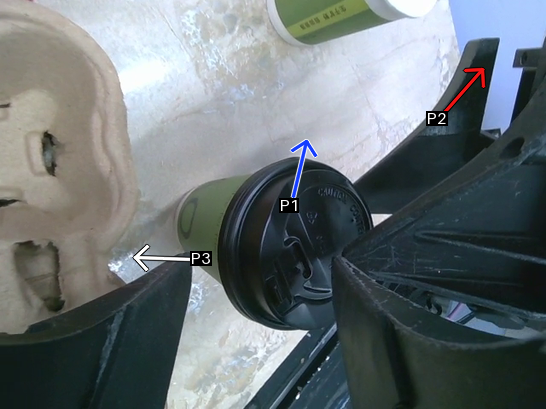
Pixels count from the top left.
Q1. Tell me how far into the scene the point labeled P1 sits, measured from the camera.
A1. About 0.311 m.

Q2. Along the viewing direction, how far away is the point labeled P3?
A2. Close to 0.226 m.

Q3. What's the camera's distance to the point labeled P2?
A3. Roughly 0.175 m.

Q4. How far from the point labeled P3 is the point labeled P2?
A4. Looks like 0.238 m.

